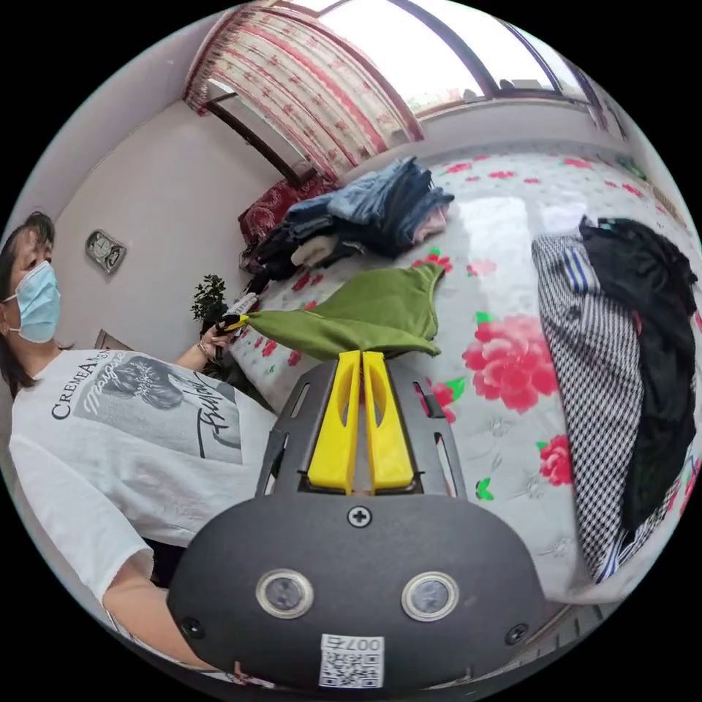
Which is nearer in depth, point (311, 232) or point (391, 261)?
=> point (391, 261)
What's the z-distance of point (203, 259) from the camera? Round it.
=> 1.42 m
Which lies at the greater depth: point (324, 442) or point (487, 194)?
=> point (487, 194)
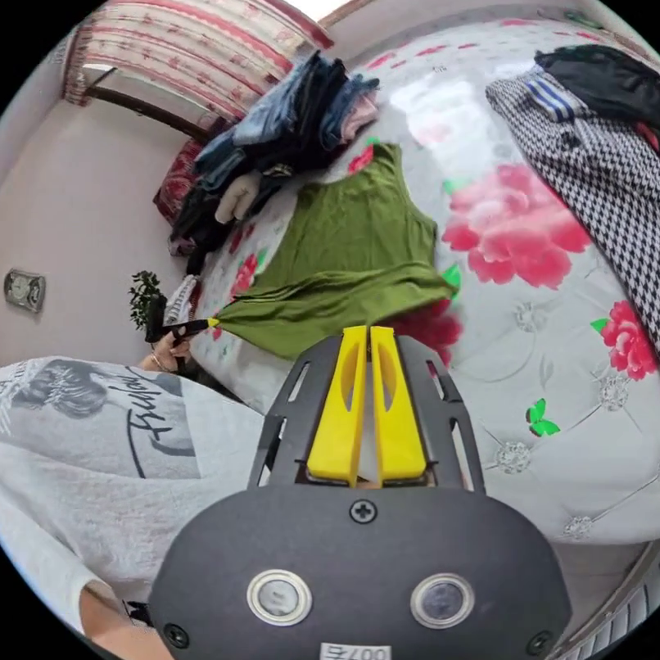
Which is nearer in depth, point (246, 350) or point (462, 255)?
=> point (462, 255)
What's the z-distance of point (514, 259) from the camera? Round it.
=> 0.17 m
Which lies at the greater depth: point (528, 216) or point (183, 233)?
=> point (183, 233)
